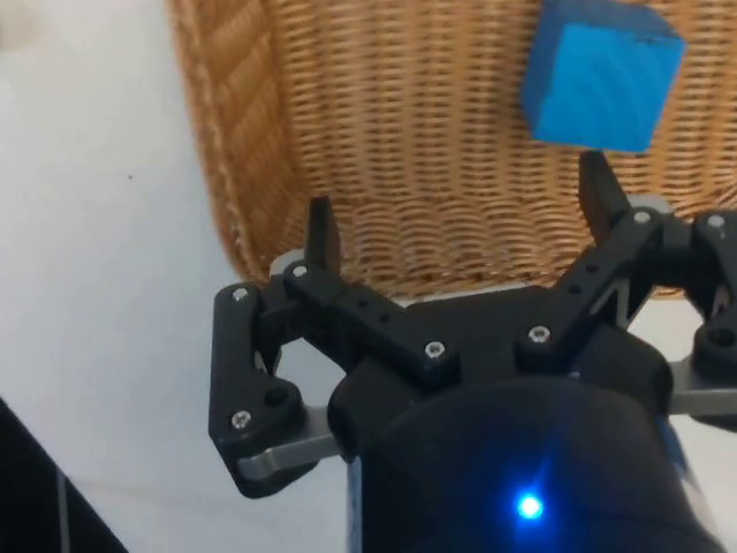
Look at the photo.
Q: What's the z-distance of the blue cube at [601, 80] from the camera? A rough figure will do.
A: 28 centimeters
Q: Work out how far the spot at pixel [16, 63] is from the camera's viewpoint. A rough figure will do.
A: 36 centimeters
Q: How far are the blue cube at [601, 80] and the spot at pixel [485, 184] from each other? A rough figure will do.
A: 10 centimeters
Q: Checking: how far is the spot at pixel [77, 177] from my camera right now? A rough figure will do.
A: 40 centimeters
